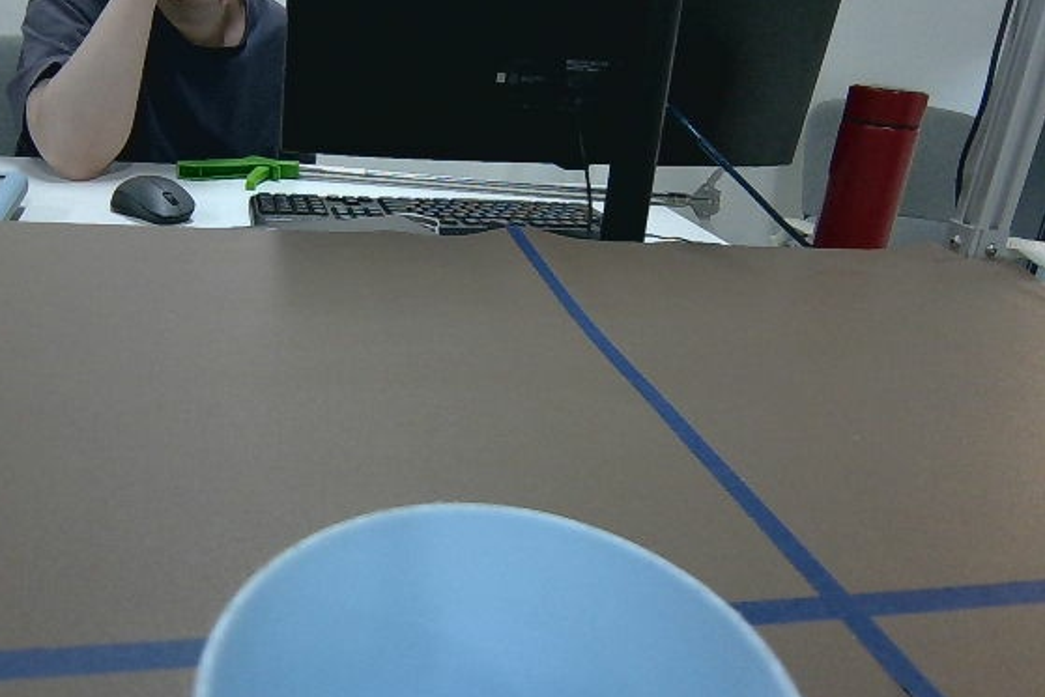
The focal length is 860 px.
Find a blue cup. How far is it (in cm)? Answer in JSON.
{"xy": [445, 638], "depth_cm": 15.0}
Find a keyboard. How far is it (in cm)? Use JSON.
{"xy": [285, 212], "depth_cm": 95.2}
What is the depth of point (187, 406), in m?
0.343
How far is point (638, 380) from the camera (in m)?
0.407
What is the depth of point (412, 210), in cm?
101.1
